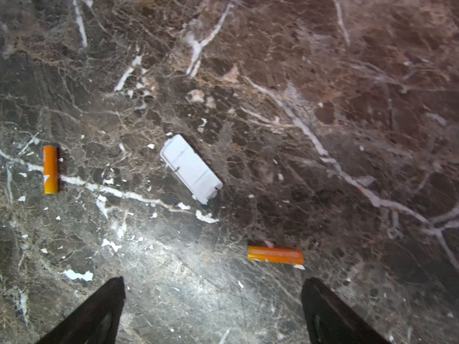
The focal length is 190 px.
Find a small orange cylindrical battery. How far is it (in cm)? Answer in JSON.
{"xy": [50, 149], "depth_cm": 18.4}
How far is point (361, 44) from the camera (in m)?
0.158
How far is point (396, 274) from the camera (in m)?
0.150
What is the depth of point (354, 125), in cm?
15.7
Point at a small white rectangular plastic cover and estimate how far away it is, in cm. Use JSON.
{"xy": [178, 154], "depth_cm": 17.2}
